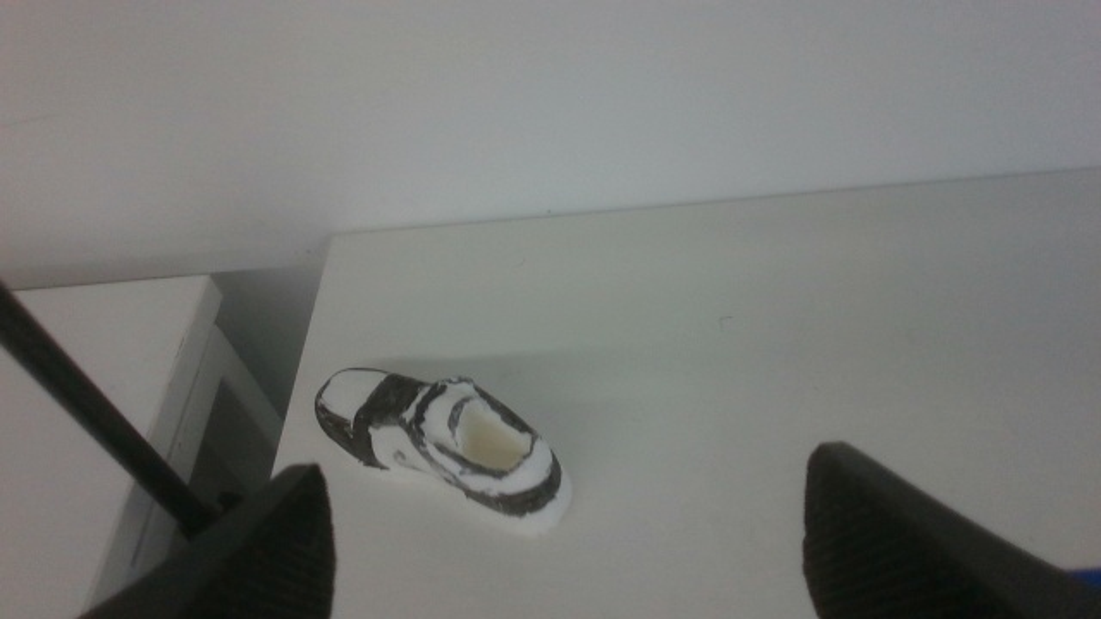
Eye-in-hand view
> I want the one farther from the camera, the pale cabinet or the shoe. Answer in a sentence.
Depth comparison of the pale cabinet and the shoe: the farther is the pale cabinet.
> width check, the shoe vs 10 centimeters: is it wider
nope
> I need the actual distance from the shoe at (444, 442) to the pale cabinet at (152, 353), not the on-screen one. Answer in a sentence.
The direct distance between the shoe and the pale cabinet works out to 29.0 centimeters.
